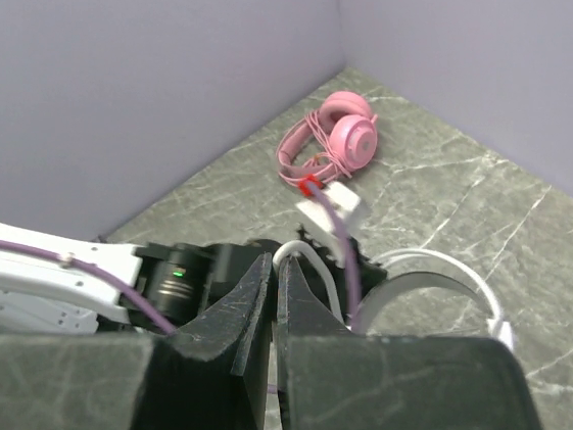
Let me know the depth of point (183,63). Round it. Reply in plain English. The estimated depth of point (183,63) from the camera is 30in.
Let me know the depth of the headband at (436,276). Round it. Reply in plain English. The estimated depth of the headband at (436,276) from the camera is 17in.
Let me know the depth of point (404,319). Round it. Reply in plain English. The estimated depth of point (404,319) from the camera is 25in.
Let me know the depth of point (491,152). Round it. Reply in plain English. The estimated depth of point (491,152) from the camera is 29in.
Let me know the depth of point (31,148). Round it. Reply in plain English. The estimated depth of point (31,148) from the camera is 27in.
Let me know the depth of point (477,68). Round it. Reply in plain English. The estimated depth of point (477,68) from the camera is 26in.
